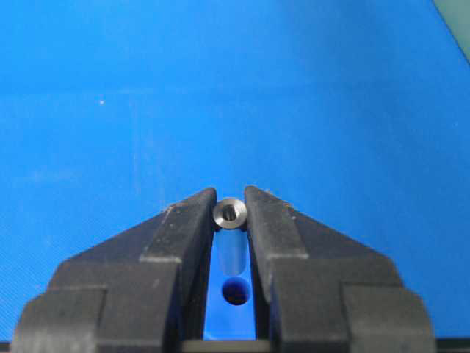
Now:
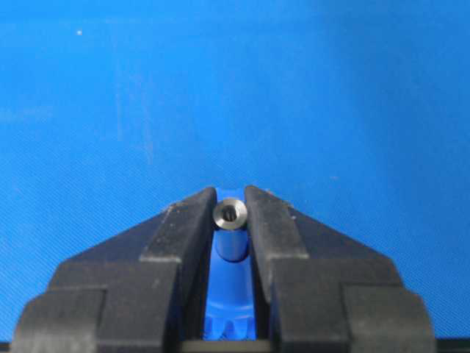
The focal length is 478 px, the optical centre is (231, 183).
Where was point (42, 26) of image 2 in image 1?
[69, 97]
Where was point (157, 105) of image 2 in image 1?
[169, 166]
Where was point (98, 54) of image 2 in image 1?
[118, 121]
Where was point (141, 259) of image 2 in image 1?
on the gripper
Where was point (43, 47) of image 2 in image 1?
[70, 116]
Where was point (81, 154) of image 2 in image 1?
[103, 210]
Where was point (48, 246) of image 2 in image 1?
hidden
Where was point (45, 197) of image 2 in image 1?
[72, 249]
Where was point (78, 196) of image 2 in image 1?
hidden
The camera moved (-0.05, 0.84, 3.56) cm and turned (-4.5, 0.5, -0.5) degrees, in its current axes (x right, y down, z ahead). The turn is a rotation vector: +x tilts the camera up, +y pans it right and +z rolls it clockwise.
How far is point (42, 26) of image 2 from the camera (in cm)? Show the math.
Match in image 1: (69, 97)
Lens distortion: small
Without the rotation = (69, 97) rotated by (4.5, -0.5, 0.5) degrees = (62, 56)
Shift in y = 56 - 26 = 30 px
Pixels from centre = 56 - 183 = -127 px
Depth = (focal length · move down - pixels from centre · move ahead) / shift = (478 · 0.84 - (-127) · 3.56) / 30 = (401.52 - (-452.12)) / 30 = 853.64 / 30 = 28.5 cm
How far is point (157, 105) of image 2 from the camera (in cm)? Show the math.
Match in image 1: (169, 166)
Lens distortion: small
Without the rotation = (169, 166) rotated by (4.5, -0.5, 0.5) degrees = (165, 128)
Shift in y = 128 - 105 = 23 px
Pixels from centre = 128 - 183 = -55 px
Depth = (focal length · move down - pixels from centre · move ahead) / shift = (478 · 0.84 - (-55) · 3.56) / 23 = (401.52 - (-195.8)) / 23 = 597.32 / 23 = 26.0 cm
